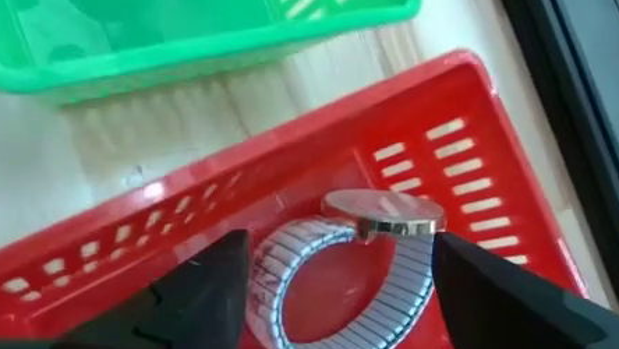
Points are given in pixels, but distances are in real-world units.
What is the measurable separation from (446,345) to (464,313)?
0.10 m

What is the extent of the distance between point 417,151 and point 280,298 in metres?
0.07

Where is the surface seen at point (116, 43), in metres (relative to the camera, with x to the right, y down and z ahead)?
(-0.062, -0.042, 0.143)

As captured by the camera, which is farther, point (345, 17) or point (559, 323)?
point (345, 17)

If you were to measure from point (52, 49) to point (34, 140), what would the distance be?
29mm

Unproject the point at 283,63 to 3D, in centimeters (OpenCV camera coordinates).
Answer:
(-1.0, -4.2, 17.3)

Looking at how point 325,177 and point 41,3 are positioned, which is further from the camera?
point 325,177

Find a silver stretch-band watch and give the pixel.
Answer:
[340, 284]

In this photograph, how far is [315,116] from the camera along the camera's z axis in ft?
0.35

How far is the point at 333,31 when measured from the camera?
0.373ft

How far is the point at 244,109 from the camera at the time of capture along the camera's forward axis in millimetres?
161

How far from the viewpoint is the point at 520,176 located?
0.14 m

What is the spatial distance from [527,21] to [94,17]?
213 mm

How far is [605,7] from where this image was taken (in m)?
2.06

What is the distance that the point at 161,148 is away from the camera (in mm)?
144

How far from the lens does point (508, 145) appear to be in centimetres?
14.0

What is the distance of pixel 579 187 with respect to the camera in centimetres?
24.7

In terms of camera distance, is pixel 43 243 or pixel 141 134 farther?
pixel 141 134
